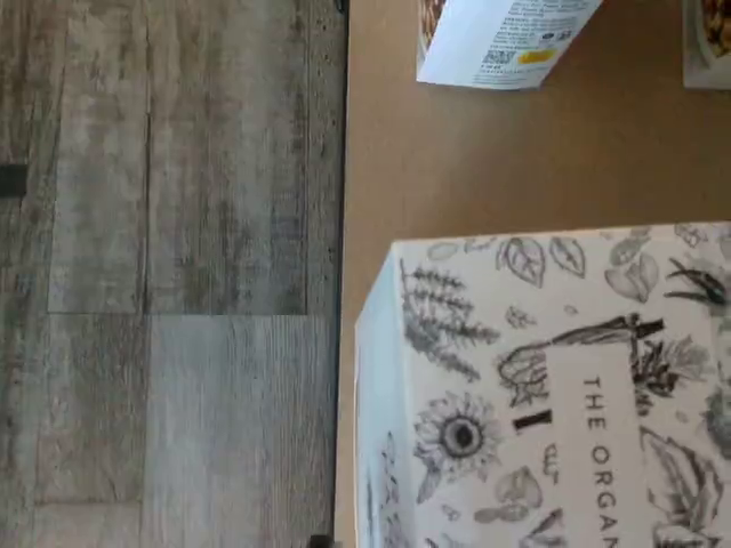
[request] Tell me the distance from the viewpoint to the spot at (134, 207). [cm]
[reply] 37.6cm
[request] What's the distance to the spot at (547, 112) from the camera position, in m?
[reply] 0.323m
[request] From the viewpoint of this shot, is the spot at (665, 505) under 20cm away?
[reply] Yes
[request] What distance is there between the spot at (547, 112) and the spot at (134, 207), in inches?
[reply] 8.7in
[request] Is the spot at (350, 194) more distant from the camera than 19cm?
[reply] Yes
